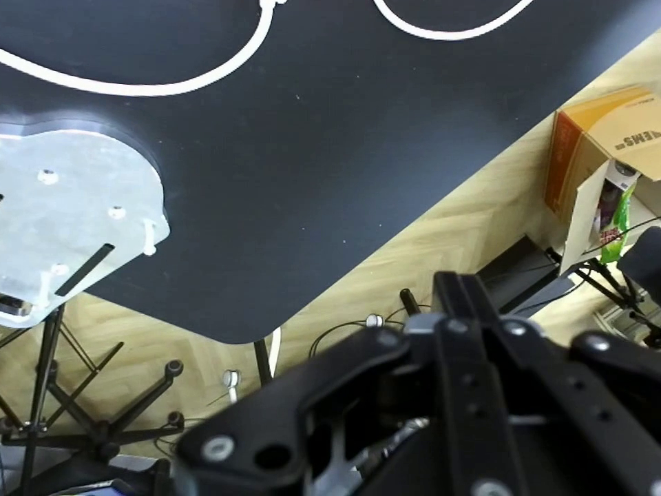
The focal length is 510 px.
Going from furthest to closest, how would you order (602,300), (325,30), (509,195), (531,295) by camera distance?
(602,300)
(531,295)
(509,195)
(325,30)

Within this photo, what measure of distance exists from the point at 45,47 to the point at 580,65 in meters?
0.55

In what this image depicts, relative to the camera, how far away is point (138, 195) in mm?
533

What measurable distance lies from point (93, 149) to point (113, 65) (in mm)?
79

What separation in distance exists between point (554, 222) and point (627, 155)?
604 millimetres

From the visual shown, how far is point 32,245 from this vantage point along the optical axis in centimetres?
54.4

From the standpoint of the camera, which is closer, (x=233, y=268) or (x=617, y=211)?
(x=233, y=268)

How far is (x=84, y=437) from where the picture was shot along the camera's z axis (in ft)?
6.26

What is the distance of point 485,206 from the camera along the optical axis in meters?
1.78

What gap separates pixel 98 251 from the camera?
569 millimetres

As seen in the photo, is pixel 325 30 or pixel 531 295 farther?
pixel 531 295

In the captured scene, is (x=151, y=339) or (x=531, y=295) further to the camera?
(x=531, y=295)

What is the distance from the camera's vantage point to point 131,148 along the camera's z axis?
0.50 m

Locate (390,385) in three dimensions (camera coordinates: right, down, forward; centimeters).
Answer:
(1.4, 3.3, 11.9)

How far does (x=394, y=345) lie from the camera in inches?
4.63

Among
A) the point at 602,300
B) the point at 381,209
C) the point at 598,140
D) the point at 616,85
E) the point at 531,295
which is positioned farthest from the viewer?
the point at 602,300

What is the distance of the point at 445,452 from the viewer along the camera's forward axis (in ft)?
0.26

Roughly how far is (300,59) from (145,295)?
357 millimetres

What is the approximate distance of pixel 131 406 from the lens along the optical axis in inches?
81.89

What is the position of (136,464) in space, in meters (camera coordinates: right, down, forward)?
(-0.777, 0.874, 2.097)

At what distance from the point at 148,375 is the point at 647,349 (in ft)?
6.79

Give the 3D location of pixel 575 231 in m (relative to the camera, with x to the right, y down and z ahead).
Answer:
(0.765, -0.053, 1.524)

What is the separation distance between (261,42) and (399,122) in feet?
0.59
